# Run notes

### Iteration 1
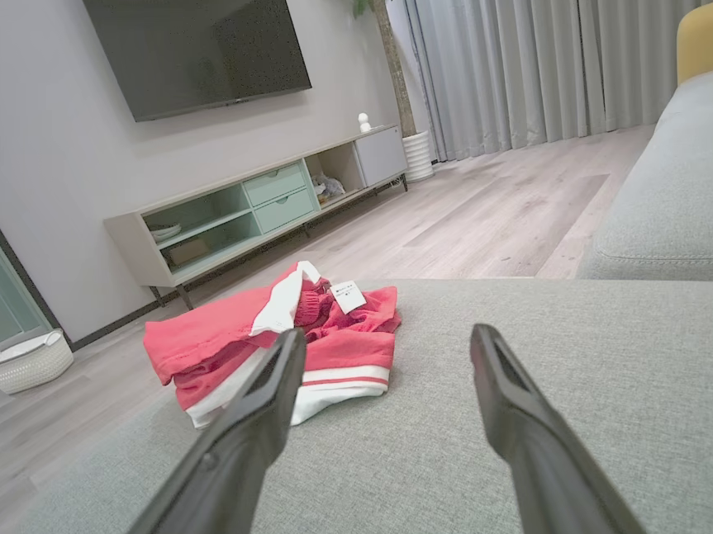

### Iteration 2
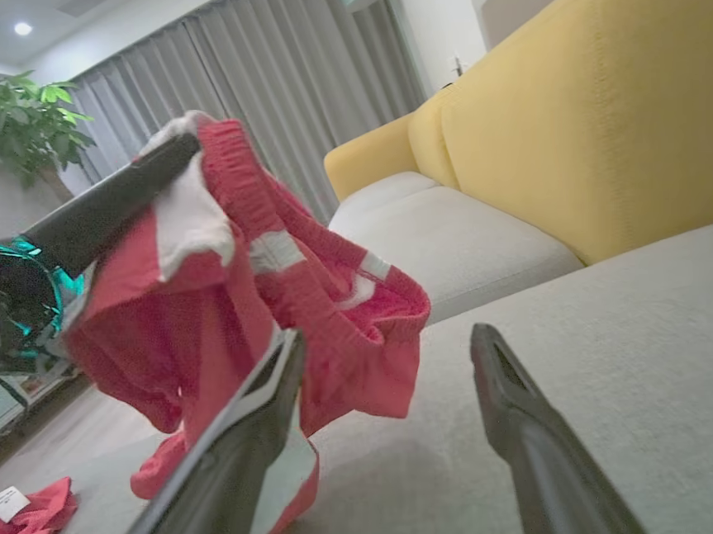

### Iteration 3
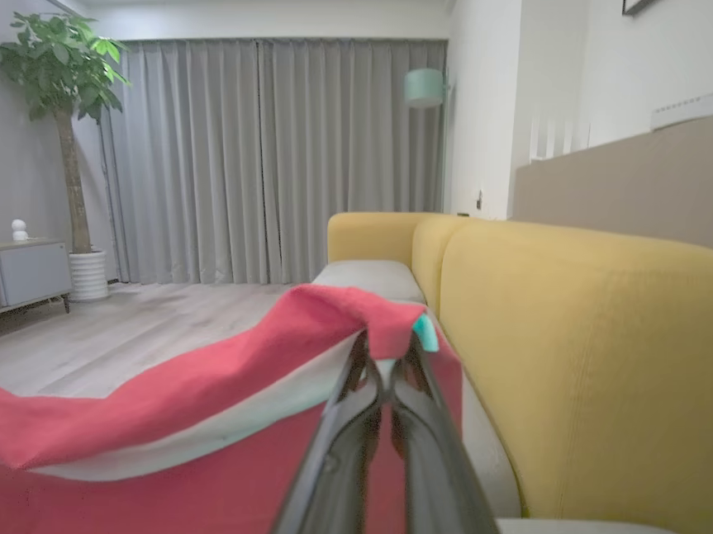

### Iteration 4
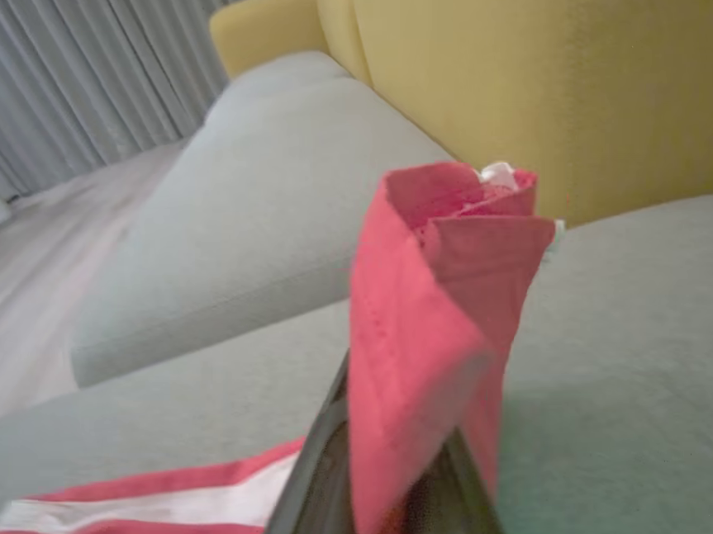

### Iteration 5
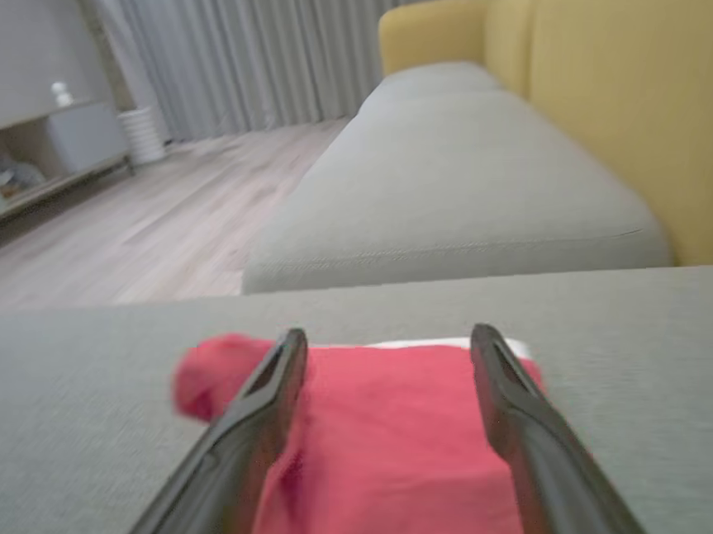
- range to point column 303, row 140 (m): 3.0
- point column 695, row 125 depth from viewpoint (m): 0.4
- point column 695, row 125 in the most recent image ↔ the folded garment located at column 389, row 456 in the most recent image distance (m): 0.5
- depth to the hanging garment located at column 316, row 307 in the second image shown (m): 0.2
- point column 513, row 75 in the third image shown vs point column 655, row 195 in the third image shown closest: point column 655, row 195 in the third image shown
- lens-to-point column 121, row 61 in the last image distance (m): 3.3
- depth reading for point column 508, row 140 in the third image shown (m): 1.8
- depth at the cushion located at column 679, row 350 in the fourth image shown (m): 0.2
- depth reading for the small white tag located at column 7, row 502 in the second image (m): 0.4
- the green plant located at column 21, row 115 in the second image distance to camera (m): 2.9
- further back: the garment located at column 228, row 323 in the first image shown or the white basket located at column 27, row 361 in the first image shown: white basket
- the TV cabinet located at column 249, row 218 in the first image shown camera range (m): 2.3
